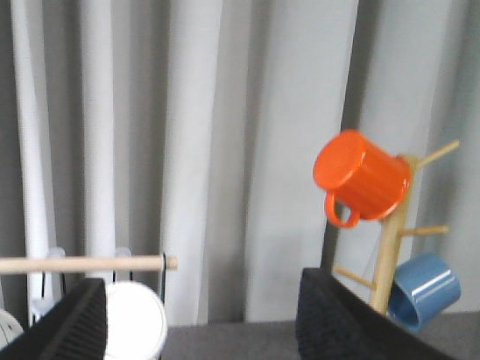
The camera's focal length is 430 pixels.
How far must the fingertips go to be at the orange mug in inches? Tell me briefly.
Roughly 12.8 inches.
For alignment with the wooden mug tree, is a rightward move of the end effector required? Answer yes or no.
yes
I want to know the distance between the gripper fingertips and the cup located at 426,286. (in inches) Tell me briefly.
Estimated at 17.2 inches.
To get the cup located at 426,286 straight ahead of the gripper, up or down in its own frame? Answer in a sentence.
Go down.
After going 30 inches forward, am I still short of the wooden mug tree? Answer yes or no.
no
